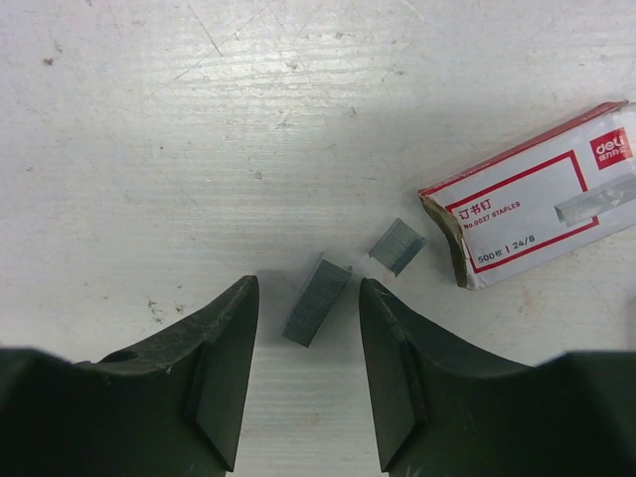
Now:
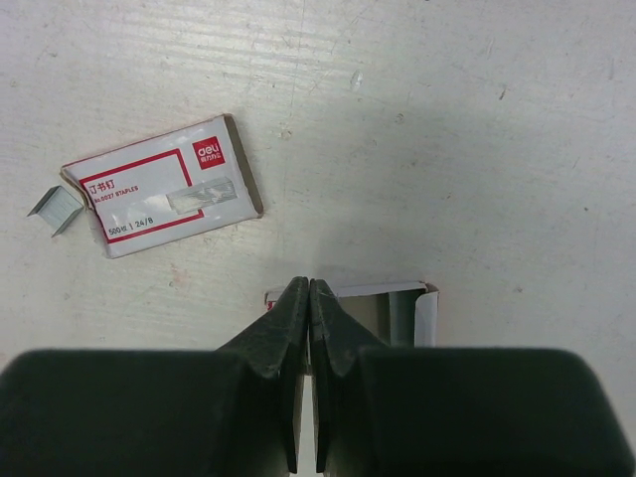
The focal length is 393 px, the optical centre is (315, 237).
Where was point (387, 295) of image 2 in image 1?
out of view
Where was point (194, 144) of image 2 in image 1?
[592, 142]
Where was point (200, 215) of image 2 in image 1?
[594, 223]
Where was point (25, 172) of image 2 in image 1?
[358, 209]
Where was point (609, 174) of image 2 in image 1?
out of view
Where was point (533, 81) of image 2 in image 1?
out of view
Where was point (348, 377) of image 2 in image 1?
on the gripper
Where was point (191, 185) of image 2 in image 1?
[586, 190]
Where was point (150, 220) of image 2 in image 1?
[531, 238]
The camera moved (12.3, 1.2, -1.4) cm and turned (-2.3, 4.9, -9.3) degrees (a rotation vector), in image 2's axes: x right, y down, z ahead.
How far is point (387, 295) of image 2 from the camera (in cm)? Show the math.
Match in image 1: out of view, so can't triangulate
Depth by eye ≈ 16.6 cm
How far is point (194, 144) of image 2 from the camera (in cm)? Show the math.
Match in image 1: (592, 142)
Lens distortion: small
Without the rotation = (592, 142) rotated by (2.3, -4.9, 9.3) degrees = (559, 172)
Disparity in x = 559 − 194 = 365 px
Pixels from centre = 559 − 315 = 244 px
Depth = (focal length × move right − pixels from centre × move ahead) ÷ disparity = (393 × 12.3 − 244 × (-1.4)) ÷ 365 = (4833.9 − (-341.6)) ÷ 365 = 5175.5 ÷ 365 = 14.2 cm
